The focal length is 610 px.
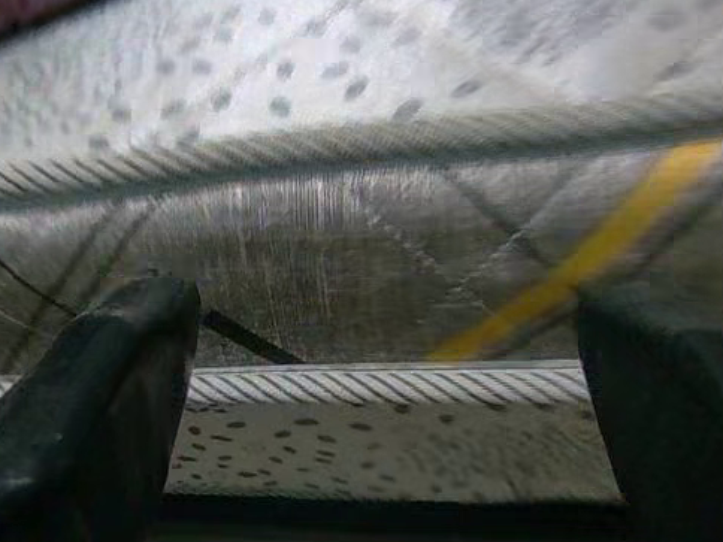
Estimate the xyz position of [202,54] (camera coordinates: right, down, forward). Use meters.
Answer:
(-0.053, -0.072, 0.201)

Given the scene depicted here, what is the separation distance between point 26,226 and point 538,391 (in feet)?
0.519

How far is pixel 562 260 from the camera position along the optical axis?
6.22 inches

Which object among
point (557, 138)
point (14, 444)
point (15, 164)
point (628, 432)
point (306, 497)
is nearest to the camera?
point (14, 444)

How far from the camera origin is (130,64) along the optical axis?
0.204 m

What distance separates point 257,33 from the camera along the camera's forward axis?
203 millimetres

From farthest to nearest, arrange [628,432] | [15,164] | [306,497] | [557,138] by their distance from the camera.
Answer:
[306,497], [15,164], [557,138], [628,432]

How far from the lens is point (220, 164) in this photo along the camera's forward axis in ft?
0.534

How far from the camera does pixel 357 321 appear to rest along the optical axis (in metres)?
0.176

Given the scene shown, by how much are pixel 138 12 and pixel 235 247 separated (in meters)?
0.118

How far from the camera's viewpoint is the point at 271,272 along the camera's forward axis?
0.168 metres

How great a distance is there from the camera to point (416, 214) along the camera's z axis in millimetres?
158

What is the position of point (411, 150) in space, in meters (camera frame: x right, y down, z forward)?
(0.013, -0.031, 0.159)

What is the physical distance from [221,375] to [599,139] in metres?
0.129

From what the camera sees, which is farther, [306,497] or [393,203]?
[306,497]

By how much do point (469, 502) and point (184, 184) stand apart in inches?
8.11

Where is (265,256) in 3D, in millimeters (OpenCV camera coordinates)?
(-27, -4, 166)

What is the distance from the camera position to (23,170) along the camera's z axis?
17.8 centimetres

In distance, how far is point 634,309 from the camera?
0.283 ft

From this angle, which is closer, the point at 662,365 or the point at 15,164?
the point at 662,365

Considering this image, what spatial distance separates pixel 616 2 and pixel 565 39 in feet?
0.077

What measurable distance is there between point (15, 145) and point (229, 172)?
7.8 cm

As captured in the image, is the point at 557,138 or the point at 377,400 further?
the point at 377,400
